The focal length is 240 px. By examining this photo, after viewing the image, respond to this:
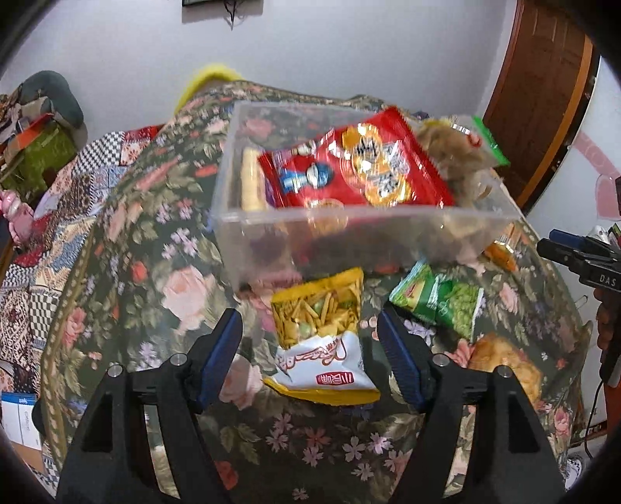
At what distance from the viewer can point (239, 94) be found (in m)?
0.430

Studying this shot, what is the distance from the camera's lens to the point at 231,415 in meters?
0.110

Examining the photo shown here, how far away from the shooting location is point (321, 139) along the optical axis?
155mm

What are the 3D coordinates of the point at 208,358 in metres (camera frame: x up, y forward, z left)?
(-0.039, 0.075, 0.037)

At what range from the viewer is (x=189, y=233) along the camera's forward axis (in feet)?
0.593

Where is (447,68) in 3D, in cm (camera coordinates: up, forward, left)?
(132.4, 113.1, -99.2)

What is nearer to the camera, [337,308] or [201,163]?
[337,308]

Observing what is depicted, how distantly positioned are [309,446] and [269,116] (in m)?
0.265

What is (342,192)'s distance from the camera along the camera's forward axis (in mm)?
148

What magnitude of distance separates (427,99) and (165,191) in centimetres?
186.5

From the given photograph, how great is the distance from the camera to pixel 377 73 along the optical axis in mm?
1148

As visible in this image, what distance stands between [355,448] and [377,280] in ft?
0.401

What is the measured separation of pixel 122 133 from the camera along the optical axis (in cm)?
52.7

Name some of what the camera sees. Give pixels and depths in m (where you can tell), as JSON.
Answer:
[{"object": "dark floral bedspread", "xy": [128, 248], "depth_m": 0.166}, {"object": "green pea-snack packet", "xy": [442, 301], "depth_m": 0.141}, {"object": "clear plastic storage bin", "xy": [360, 229]}, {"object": "green zip strip", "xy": [491, 141], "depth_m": 0.142}]

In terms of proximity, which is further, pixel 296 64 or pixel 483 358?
pixel 296 64

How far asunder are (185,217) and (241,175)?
67mm

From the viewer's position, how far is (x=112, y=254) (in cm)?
20.0

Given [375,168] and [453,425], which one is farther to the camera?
[375,168]
